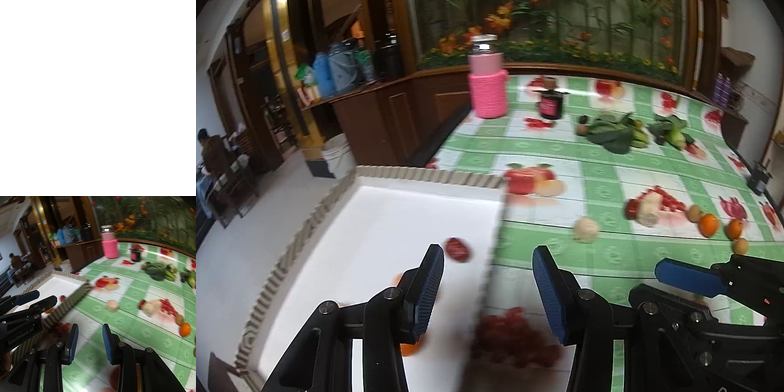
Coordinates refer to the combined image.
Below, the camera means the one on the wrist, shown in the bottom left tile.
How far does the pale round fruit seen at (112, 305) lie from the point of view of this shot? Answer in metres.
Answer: 0.214 m
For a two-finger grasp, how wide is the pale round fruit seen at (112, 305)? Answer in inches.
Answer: 1.2 in
